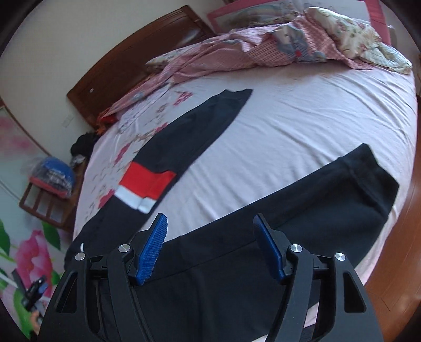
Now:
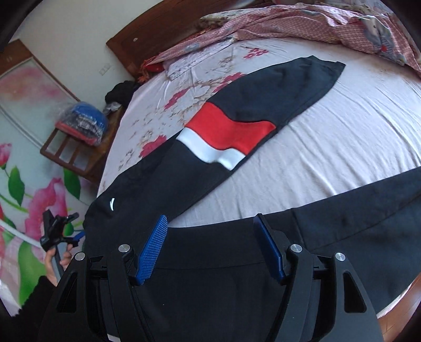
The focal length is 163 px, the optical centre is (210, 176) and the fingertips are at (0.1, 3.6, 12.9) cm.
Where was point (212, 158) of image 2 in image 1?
[137, 206]
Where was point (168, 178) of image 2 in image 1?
[111, 225]
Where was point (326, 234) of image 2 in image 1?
[206, 253]
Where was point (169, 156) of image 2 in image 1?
[110, 209]
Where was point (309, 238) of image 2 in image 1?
[191, 258]
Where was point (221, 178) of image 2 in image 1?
[142, 220]
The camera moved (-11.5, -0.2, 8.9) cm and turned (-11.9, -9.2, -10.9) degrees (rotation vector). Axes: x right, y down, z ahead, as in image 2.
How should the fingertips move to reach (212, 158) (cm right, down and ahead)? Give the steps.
Match in image 1: (137, 206)
Lens distortion: too large to triangulate
Depth by eye ~ 28.5 cm
Right of the camera = (x - centre x) * depth / focal length = (212 - 210) * 28.5 / 163 = 0.3 cm
Down from the camera = (y - centre y) * depth / focal length = (158 - 176) * 28.5 / 163 = -3.1 cm
Offset = (right, down, depth) - fingertips = (0.3, -3.1, 28.5) - (0.1, 3.6, 12.9) = (0.2, -6.7, 15.6) cm
Between the fingers? no
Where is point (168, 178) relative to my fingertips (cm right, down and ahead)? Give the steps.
Match in image 1: (111, 225)
Lens distortion: too large to triangulate
Depth by eye ~ 27.9 cm
Right of the camera ~ -7.4 cm
Down from the camera ~ 0.4 cm
Offset = (right, down, depth) - fingertips = (-7.4, 0.4, 27.9) - (0.1, 3.6, 12.9) = (-7.5, -3.2, 15.0) cm
Between the fingers? no
